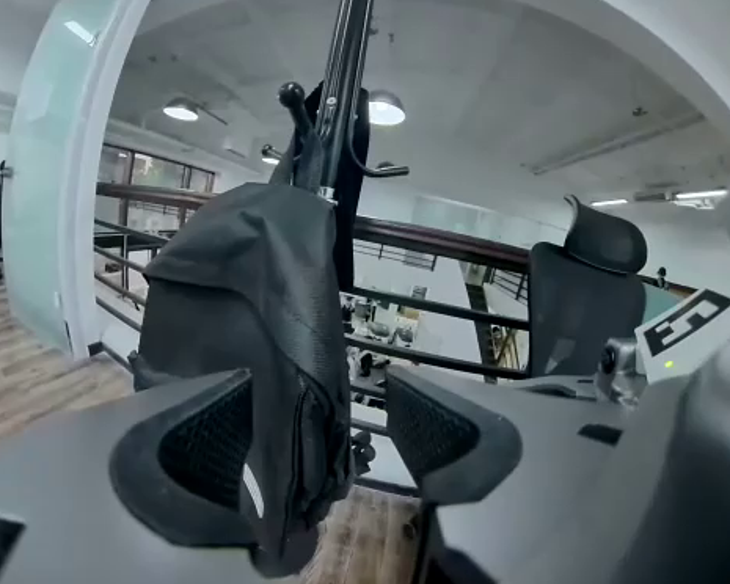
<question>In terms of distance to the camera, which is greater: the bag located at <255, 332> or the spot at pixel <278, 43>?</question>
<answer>The spot at pixel <278, 43> is the more distant one.</answer>
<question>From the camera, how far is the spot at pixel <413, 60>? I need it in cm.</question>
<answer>Looks like 234.8 centimeters.</answer>
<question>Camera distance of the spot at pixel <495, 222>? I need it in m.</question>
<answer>About 5.247 meters from the camera.</answer>
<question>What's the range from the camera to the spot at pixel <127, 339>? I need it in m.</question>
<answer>That's 0.946 meters.</answer>
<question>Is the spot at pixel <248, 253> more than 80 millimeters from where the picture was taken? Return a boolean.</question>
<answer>True</answer>
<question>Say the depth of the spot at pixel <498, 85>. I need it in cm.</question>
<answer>That's 257.0 centimeters.</answer>
